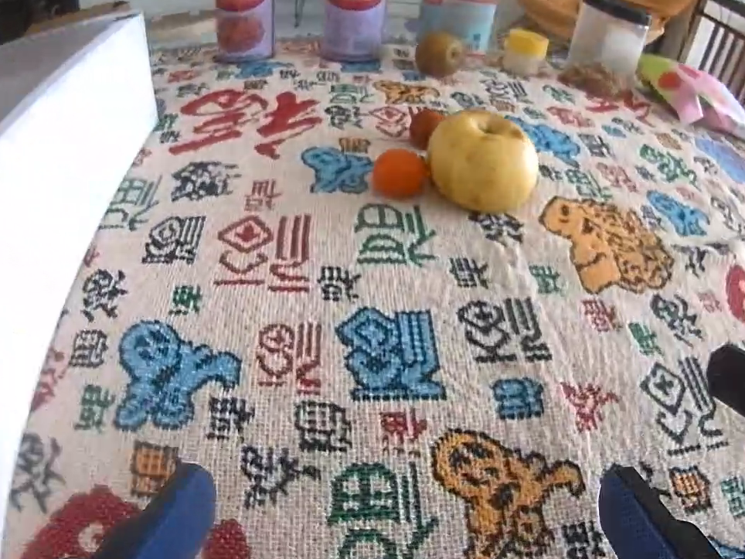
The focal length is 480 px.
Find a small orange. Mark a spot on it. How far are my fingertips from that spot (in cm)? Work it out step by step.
Where the fingertips would meet: pixel (404, 459), depth ≈ 13.1 cm
Small orange: pixel (400, 172), depth ≈ 27.2 cm
Ahead = object depth - fingertip depth = 27.2 - 13.1 = 14.1 cm
Right of the fingertips ≈ -0.2 cm
Down from the fingertips ≈ -13.1 cm
Straight-line distance = √(ahead² + right² + down²) = √(14.1² + (-0.2)² + (-13.1)²) = 19.2 cm
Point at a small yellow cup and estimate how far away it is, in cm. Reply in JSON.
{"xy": [525, 49], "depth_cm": 44.5}
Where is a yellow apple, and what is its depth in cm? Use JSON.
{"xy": [483, 161], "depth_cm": 25.1}
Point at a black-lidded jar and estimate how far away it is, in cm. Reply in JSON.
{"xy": [613, 32], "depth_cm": 41.8}
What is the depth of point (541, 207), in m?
0.30
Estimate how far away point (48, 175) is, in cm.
17.6
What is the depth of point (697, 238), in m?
0.31
